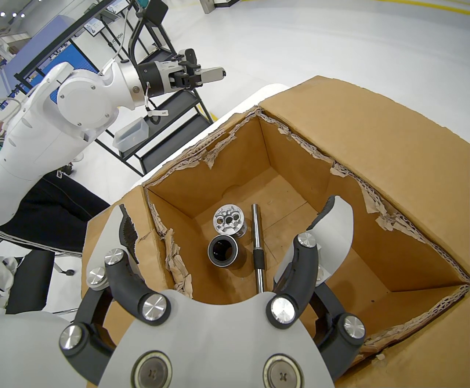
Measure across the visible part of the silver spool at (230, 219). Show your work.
Real span ≈ 5.9 cm
Opposite edges: (213, 216), (246, 223)
Span in the image = √((246 − 213)² + (223 − 216)²) = 34 px
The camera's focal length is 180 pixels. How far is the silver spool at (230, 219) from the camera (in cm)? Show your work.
Depth = focal length × real span ÷ span in the image = 180 × 5.9 ÷ 34 = 31.2 cm
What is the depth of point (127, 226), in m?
0.101
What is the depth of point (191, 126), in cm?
170.7
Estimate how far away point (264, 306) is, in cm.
6.0
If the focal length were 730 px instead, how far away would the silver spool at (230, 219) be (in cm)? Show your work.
Depth = focal length × real span ÷ span in the image = 730 × 5.9 ÷ 34 = 126.7 cm
